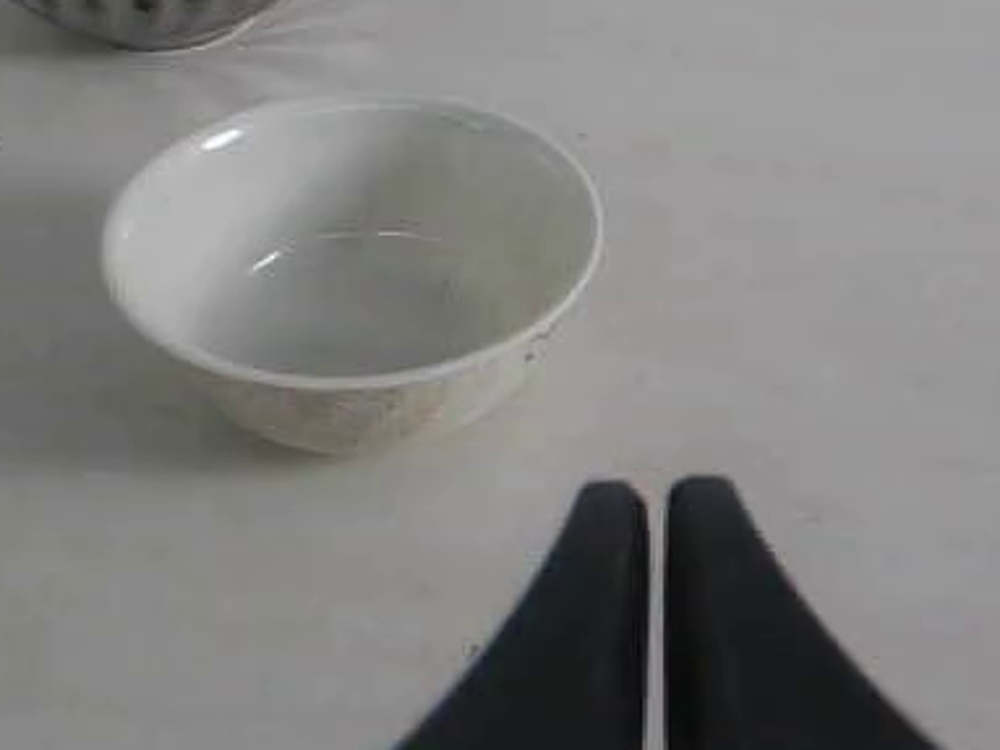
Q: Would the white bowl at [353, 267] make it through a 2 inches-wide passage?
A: no
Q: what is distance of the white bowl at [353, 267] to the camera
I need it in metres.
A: approx. 0.400 metres
